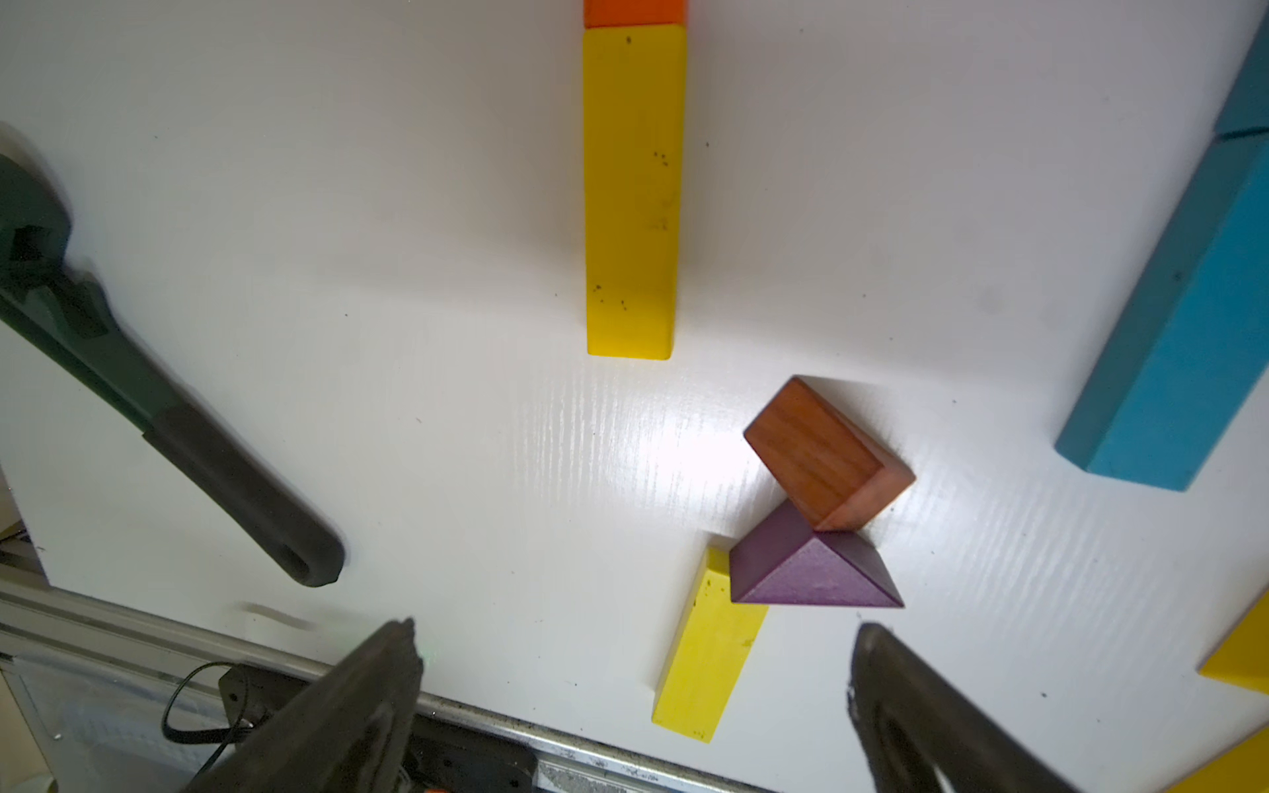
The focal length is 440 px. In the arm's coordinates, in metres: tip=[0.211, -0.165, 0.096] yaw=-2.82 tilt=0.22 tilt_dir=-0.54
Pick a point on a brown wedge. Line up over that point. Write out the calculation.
Brown wedge: pixel (823, 461)
Where the gripper would land: (664, 458)
Gap right in the image ≈ 0.055 m
Gap up in the image ≈ 0.012 m
Image right, in the arm's axes = (cos(yaw), sin(yaw)) = (cos(-2.82), sin(-2.82)) = (-0.949, -0.316)
Image up, in the arm's axes = (-sin(yaw), cos(yaw)) = (0.316, -0.949)
Move = gap right * image right + gap up * image up = 0.055 * (-0.949, -0.316) + 0.012 * (0.316, -0.949) = (-0.048, -0.029) m
Goal = tip + move = (0.211, -0.165) + (-0.048, -0.029) = (0.163, -0.194) m
Length of the move = sqrt((-0.048)^2 + (-0.029)^2) = 0.056 m
Lined up to begin with (within 0.02 m)? 0.056 >= 0.02, so no
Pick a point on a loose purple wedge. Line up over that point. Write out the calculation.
Loose purple wedge: pixel (809, 573)
Where the gripper would land: (664, 458)
Gap right in the image ≈ 0.052 m
Gap up in the image ≈ -0.023 m
Image right, in the arm's axes = (cos(yaw), sin(yaw)) = (cos(-2.82), sin(-2.82)) = (-0.949, -0.316)
Image up, in the arm's axes = (-sin(yaw), cos(yaw)) = (0.316, -0.949)
Move = gap right * image right + gap up * image up = 0.052 * (-0.949, -0.316) + (-0.023) * (0.316, -0.949) = (-0.057, 0.005) m
Goal = tip + move = (0.211, -0.165) + (-0.057, 0.005) = (0.154, -0.160) m
Length of the move = sqrt((-0.057)^2 + 0.005^2) = 0.057 m
Lined up to begin with (within 0.02 m)? 0.057 >= 0.02, so no
